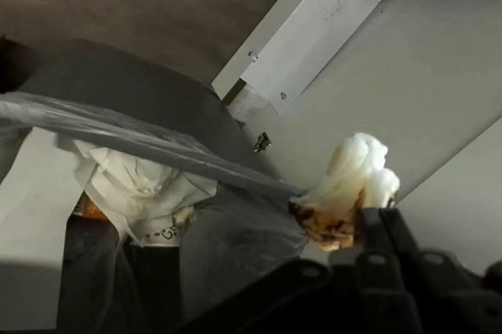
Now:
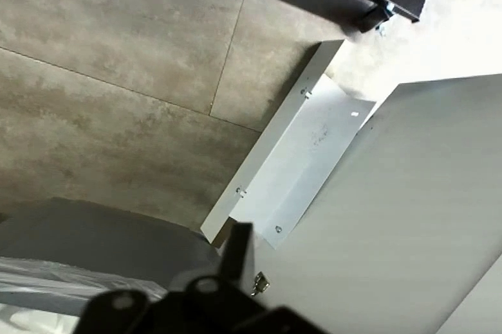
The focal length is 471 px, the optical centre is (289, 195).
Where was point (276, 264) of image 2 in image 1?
[279, 127]
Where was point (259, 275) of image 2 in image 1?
[263, 134]
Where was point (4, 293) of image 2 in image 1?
[87, 133]
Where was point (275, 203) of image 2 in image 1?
[283, 71]
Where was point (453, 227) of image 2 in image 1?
[432, 122]
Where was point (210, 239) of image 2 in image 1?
[221, 96]
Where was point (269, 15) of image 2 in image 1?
out of view
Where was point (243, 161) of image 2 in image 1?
[257, 24]
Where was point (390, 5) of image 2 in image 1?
out of view
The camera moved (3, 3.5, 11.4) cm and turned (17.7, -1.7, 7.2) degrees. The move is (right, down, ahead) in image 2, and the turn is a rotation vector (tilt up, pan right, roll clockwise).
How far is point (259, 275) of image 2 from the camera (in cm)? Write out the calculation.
In image 1: (263, 134)
Lens distortion: small
Without the rotation = (263, 134) rotated by (-17.7, 1.7, -7.2) degrees = (279, 283)
Parallax in x = 279 - 259 = 20 px
Pixels from centre = 279 - 289 = -10 px
Depth = (focal length · move right - pixels from centre · move ahead) / parallax = (471 · 3 - (-10) · 11.4) / 20 = (1413 - (-114)) / 20 = 1527 / 20 = 76.3 cm
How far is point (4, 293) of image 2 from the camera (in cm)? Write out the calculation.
In image 1: (87, 133)
Lens distortion: small
Without the rotation = (87, 133) rotated by (-17.7, 1.7, -7.2) degrees = (103, 305)
Parallax in x = 103 - 4 = 99 px
Pixels from centre = 103 - 289 = -186 px
Depth = (focal length · move right - pixels from centre · move ahead) / parallax = (471 · 3 - (-186) · 11.4) / 99 = (1413 - (-2120.4)) / 99 = 3533.4 / 99 = 35.7 cm
